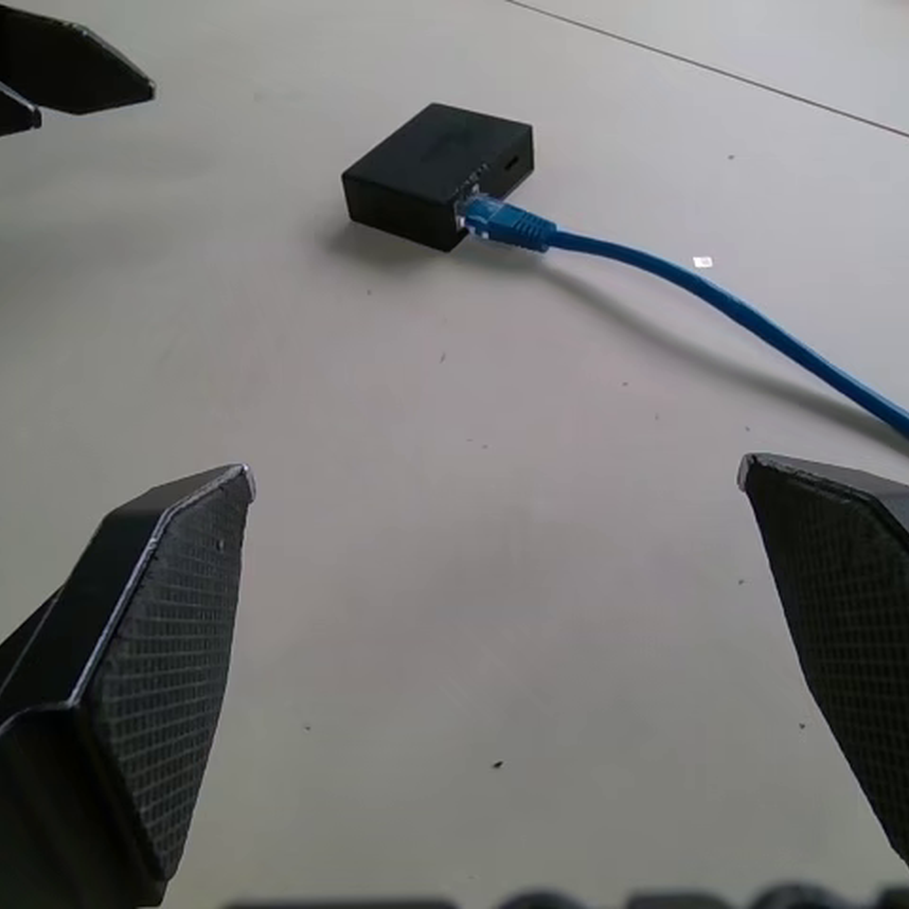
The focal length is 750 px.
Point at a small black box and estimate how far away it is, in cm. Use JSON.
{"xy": [455, 152], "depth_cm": 25.3}
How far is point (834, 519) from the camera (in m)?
0.080
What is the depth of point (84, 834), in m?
0.061
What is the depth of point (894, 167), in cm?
24.9
